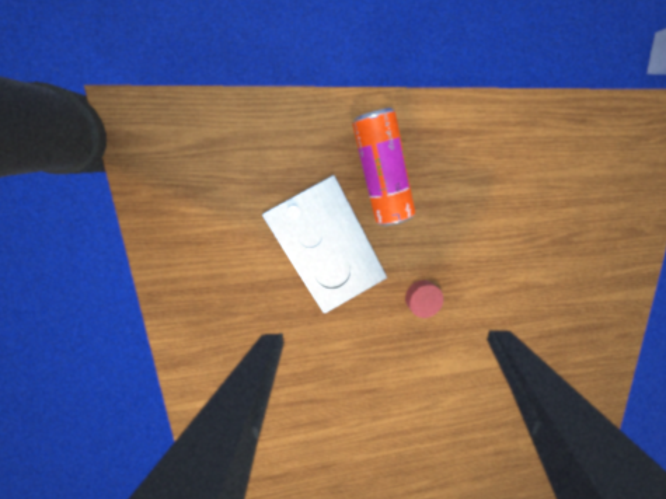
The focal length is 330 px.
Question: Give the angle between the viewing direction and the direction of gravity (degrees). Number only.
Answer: 16

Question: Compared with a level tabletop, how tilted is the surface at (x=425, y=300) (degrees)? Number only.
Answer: 0

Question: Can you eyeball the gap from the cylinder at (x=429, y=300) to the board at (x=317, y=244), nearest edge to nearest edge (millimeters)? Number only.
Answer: 43

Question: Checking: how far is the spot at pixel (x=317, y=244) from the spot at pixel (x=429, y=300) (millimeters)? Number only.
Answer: 185

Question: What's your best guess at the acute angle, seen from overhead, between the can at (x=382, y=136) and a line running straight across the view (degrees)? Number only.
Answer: 74

